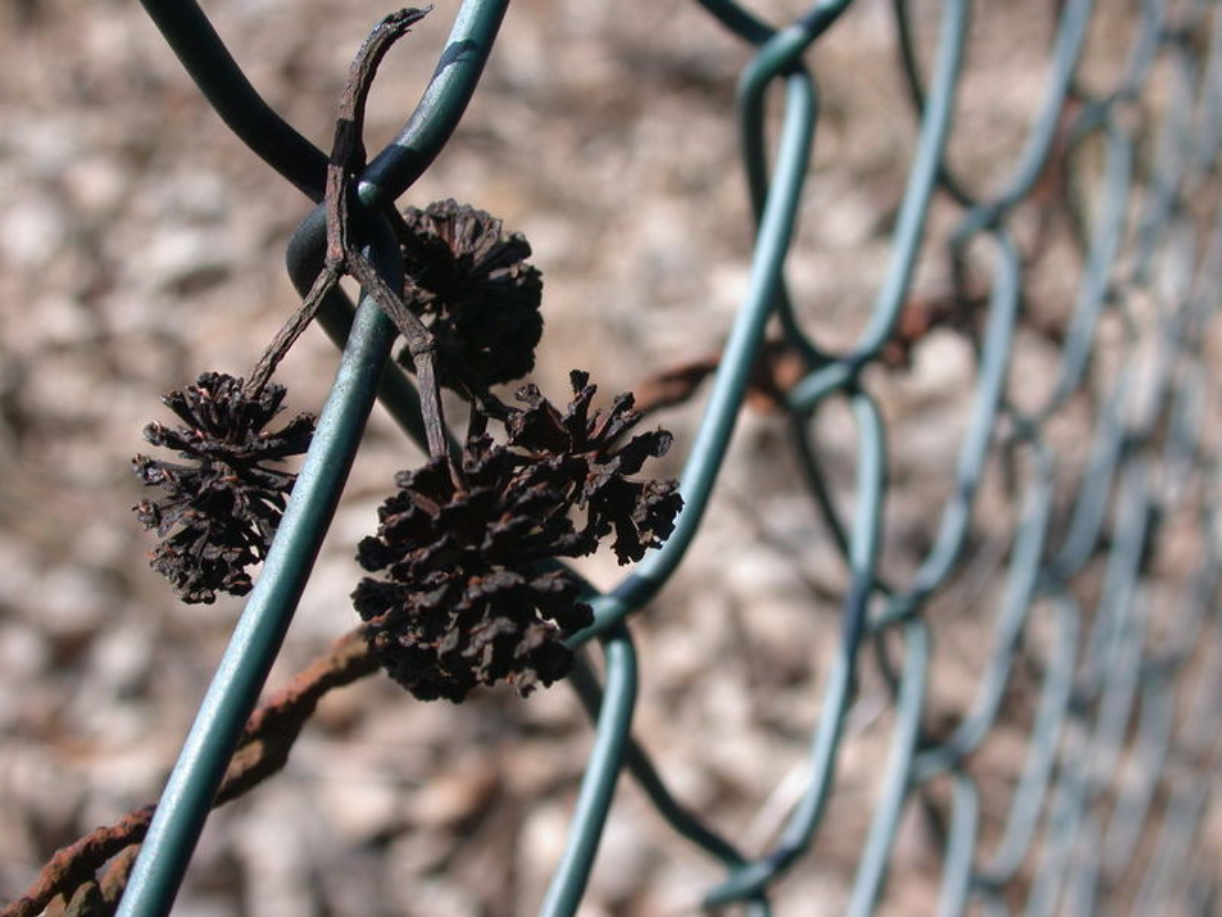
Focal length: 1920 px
> From the camera's point of view, is the spot at 617,697 or the spot at 474,46 farther away?
the spot at 617,697
> The dried seed pod near 506,547 is how far from the camera? Round it.
0.14 metres
> The spot at 504,610 — depth? Round it.
0.14 metres
> Quick check: how far is the dried seed pod near 506,547 from the spot at 617,697? Round it.
0.05 metres
